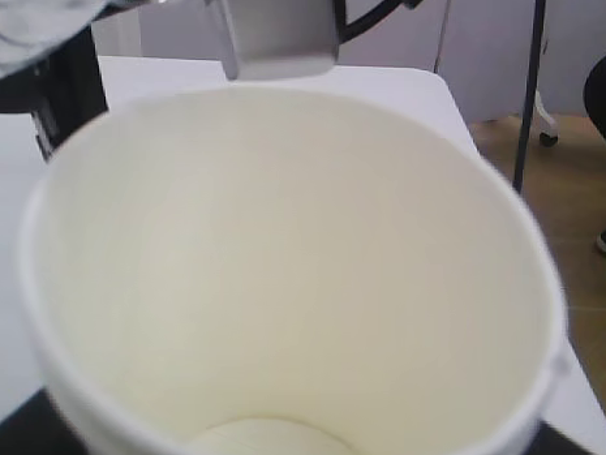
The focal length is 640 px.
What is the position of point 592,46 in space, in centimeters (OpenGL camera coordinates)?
(91.4, 57.6, -211.9)

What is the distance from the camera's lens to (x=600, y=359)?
4.607ft

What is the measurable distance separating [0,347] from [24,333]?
0.012m

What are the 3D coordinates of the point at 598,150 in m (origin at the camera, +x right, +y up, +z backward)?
(0.954, 0.250, -2.165)

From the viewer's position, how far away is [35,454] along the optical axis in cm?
6.7

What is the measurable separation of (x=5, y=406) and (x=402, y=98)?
388 mm

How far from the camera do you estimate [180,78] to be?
1.806ft

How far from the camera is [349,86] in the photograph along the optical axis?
0.548m

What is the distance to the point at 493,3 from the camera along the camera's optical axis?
2.025 meters

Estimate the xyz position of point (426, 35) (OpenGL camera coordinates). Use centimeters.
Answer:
(39.1, 60.9, -207.4)

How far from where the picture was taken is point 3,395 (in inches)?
9.89

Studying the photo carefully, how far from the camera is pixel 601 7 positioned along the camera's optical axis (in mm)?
2048

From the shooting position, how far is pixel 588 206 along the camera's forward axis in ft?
6.192

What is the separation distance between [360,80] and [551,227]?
54.72 inches

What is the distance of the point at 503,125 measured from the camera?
87.67 inches

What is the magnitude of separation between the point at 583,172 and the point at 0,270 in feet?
6.589
